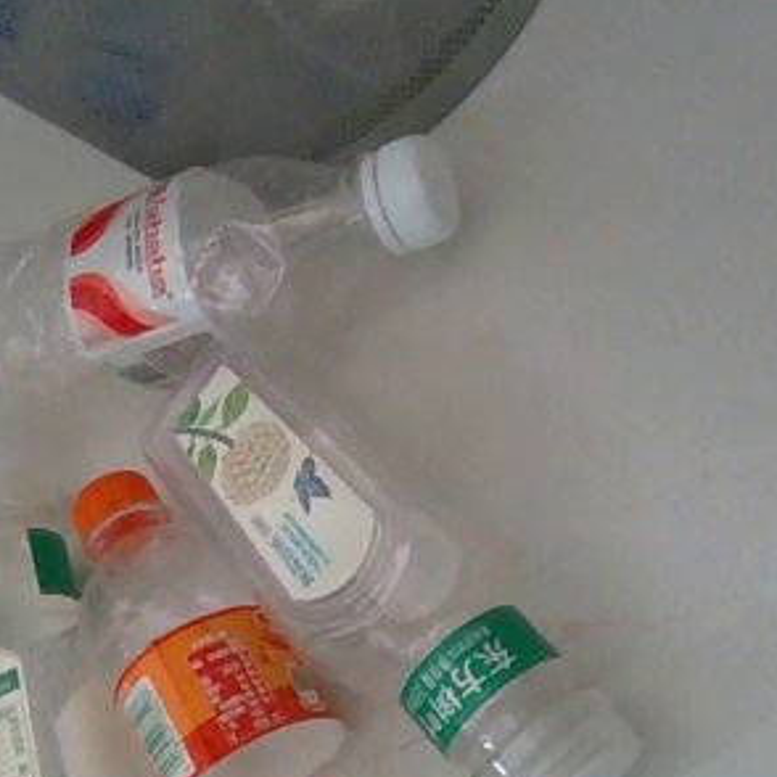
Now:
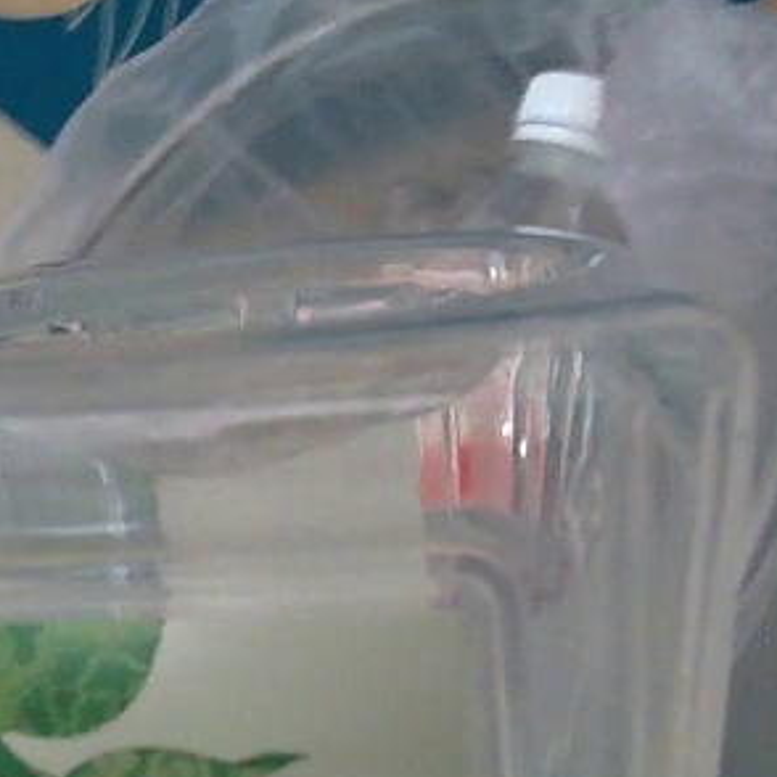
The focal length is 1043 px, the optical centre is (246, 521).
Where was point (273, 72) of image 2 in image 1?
out of view
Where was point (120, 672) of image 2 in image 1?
moved
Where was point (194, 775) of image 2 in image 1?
moved
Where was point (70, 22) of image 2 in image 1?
out of view
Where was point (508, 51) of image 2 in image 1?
out of view
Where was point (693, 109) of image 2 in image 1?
out of view
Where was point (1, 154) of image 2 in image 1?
out of view
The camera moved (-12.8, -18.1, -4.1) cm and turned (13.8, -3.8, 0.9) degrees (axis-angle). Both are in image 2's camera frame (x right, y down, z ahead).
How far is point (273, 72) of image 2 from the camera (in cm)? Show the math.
In image 1: out of view, so can't triangulate
Depth ≈ 31.5 cm
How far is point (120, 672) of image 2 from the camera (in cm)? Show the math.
In image 1: it moved, so can't triangulate
Depth ≈ 6.1 cm
